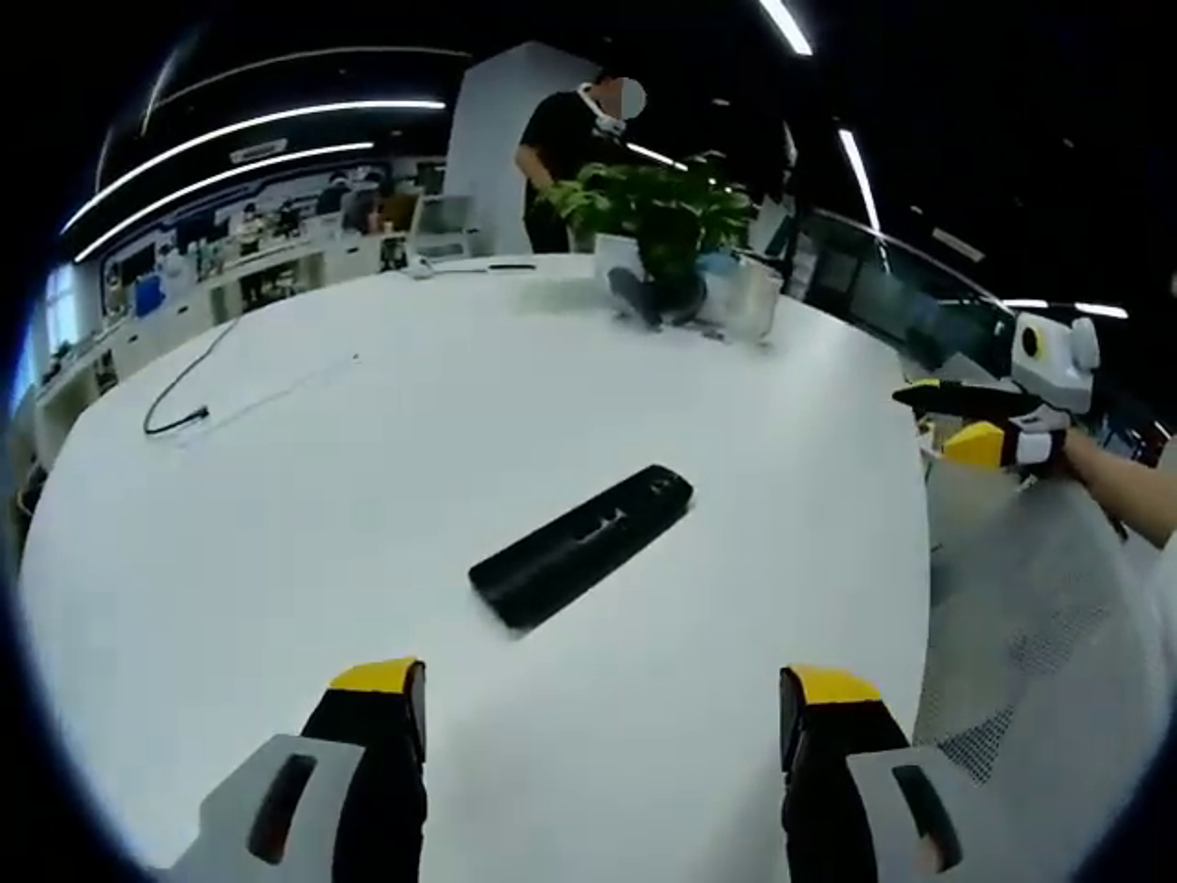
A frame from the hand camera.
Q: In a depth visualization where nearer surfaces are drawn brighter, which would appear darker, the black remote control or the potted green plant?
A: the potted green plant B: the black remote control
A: A
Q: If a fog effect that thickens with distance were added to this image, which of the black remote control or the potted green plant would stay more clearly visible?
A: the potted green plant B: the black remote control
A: B
